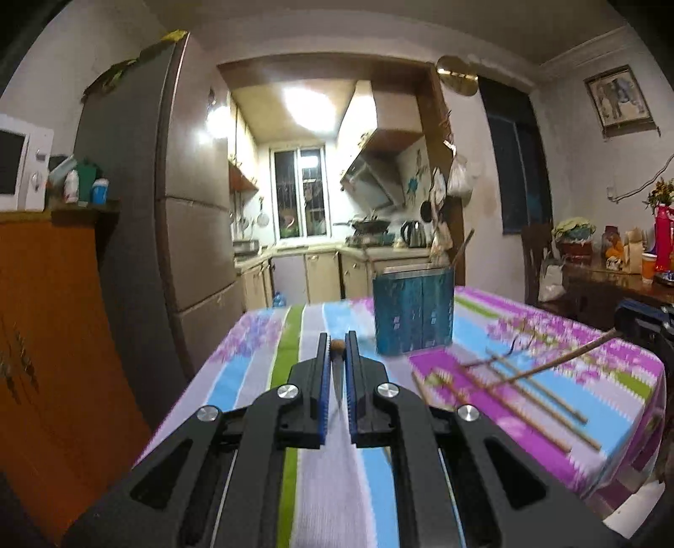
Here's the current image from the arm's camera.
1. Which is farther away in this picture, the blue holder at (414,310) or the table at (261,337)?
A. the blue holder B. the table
B
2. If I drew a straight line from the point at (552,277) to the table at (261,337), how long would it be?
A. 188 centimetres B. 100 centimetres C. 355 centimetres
A
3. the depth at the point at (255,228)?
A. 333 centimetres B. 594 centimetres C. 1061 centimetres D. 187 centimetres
A
